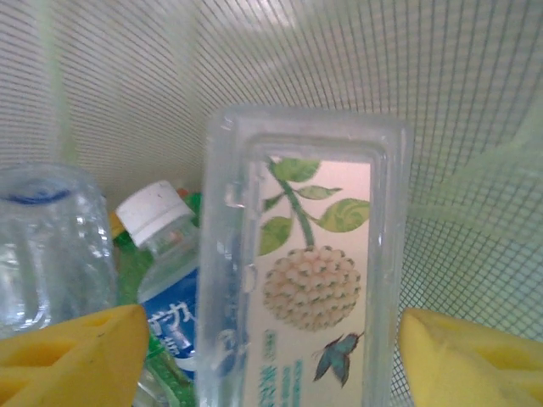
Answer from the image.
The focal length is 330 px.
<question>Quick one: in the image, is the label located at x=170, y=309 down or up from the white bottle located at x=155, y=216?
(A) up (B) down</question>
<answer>B</answer>
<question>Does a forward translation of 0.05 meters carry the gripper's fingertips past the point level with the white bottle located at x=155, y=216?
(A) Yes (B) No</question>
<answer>B</answer>
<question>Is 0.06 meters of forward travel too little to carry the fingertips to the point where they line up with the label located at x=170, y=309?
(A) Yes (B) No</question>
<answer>B</answer>
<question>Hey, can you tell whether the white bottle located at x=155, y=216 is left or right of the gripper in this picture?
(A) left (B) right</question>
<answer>A</answer>
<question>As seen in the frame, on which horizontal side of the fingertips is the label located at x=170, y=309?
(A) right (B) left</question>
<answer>B</answer>
